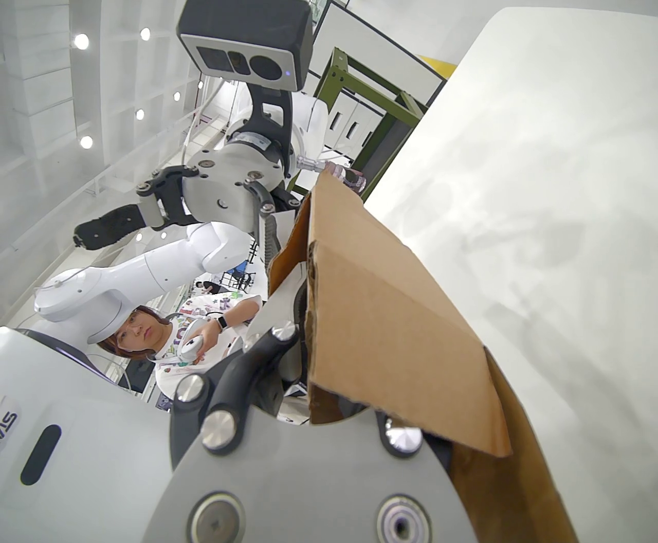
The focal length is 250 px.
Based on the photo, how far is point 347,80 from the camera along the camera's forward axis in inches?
25.77

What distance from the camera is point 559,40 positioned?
0.772 feet

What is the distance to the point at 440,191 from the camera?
0.349 m

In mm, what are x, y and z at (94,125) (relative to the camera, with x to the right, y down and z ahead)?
(-3747, -2088, 3586)

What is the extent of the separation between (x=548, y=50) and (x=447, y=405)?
0.391m

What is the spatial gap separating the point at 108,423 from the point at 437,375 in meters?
0.481

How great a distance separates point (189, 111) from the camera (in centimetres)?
537.4

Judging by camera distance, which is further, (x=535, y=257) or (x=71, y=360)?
(x=71, y=360)

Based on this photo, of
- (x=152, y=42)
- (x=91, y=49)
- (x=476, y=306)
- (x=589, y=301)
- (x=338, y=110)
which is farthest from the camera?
(x=152, y=42)

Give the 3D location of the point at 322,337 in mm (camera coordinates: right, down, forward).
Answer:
(-2, 20, 62)

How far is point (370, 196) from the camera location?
55.4 cm

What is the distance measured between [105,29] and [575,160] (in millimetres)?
5469

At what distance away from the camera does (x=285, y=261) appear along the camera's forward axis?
0.123 metres

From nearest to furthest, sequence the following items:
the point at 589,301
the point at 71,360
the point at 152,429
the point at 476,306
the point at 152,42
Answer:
the point at 589,301, the point at 476,306, the point at 71,360, the point at 152,429, the point at 152,42

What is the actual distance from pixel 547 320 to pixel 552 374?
0.137ft

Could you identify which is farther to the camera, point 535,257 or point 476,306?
point 476,306

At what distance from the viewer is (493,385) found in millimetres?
79

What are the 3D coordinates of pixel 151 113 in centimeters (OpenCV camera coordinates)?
(-340.1, -275.2, 445.8)

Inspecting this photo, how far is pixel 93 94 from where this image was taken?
11.052 ft

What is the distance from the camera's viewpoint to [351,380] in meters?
0.058

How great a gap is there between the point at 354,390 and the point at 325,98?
79.4 centimetres

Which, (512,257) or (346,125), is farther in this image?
(346,125)

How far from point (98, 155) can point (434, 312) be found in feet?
18.663
